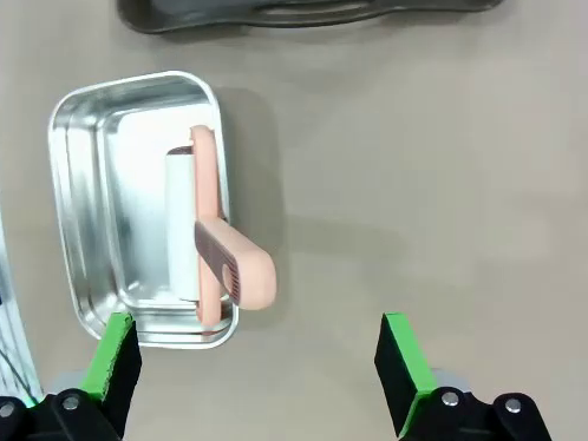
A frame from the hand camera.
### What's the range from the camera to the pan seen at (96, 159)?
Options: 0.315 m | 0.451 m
0.315 m

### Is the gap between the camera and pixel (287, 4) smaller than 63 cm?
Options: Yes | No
Yes

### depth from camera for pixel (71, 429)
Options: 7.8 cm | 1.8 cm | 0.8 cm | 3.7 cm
7.8 cm

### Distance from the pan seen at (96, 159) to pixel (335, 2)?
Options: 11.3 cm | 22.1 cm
22.1 cm

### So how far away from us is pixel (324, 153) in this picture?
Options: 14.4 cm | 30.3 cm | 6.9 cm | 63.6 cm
30.3 cm

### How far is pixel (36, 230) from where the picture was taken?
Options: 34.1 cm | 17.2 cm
34.1 cm

